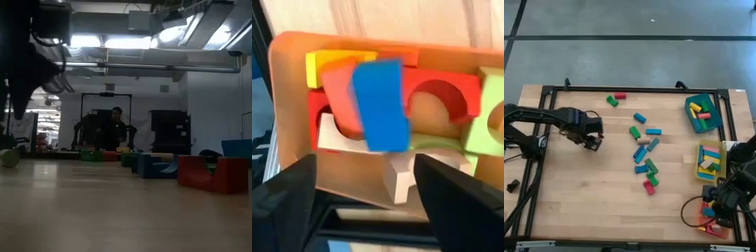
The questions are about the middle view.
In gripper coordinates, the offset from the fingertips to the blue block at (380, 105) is 0 inches to the right, 1 inch up and 2 inches forward.
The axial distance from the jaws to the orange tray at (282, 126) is 3 inches.
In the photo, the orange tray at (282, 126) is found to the left of the gripper.
